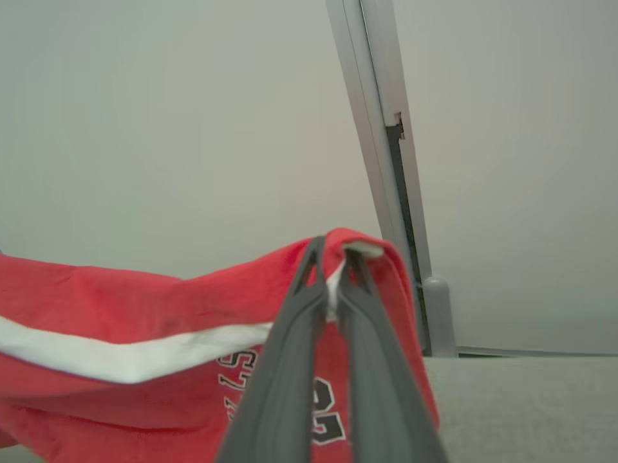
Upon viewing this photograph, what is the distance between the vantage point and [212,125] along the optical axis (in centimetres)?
47.0

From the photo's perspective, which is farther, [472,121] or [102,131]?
[102,131]

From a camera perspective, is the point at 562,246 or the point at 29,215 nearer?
the point at 562,246

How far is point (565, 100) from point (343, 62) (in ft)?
0.839

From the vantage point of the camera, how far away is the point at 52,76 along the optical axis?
0.513 meters

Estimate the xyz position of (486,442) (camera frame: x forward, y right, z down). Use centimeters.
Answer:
(18.8, 11.2, 13.3)

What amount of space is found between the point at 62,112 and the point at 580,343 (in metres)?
0.940

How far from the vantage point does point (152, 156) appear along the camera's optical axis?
0.534 meters

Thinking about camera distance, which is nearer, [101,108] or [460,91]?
[460,91]

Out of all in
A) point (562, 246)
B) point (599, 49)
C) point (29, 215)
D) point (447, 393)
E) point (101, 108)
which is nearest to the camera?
point (447, 393)

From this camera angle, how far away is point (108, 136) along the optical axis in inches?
21.26

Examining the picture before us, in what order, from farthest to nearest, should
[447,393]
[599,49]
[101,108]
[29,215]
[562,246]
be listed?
1. [29,215]
2. [101,108]
3. [562,246]
4. [599,49]
5. [447,393]

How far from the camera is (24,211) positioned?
2.389ft

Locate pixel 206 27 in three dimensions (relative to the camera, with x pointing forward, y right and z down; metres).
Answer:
(0.401, -0.129, -0.258)

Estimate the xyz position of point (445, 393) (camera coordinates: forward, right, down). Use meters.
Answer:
(0.229, 0.103, 0.122)

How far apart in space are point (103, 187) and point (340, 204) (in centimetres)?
44.7

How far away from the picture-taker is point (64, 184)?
638mm

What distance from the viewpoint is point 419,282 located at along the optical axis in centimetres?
50.5

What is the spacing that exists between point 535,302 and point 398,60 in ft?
1.353

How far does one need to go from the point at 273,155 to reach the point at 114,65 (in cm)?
26.2

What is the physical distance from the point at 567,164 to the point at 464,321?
29.8 centimetres

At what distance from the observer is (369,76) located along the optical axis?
376mm

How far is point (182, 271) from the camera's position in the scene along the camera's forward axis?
2.179ft
